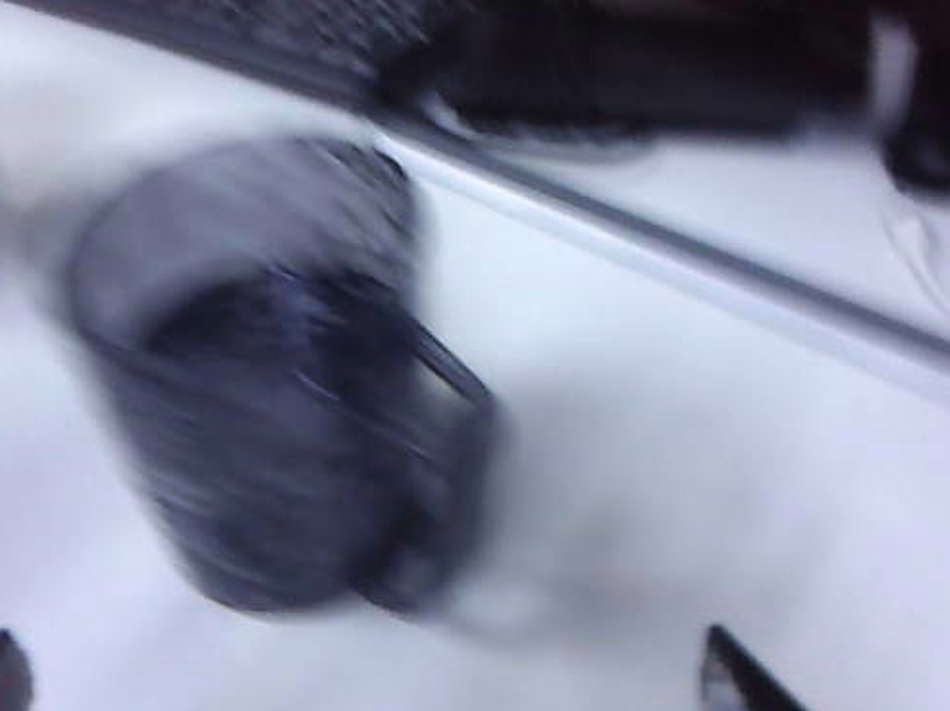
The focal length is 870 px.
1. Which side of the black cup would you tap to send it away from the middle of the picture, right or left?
Right
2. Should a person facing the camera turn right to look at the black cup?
Yes
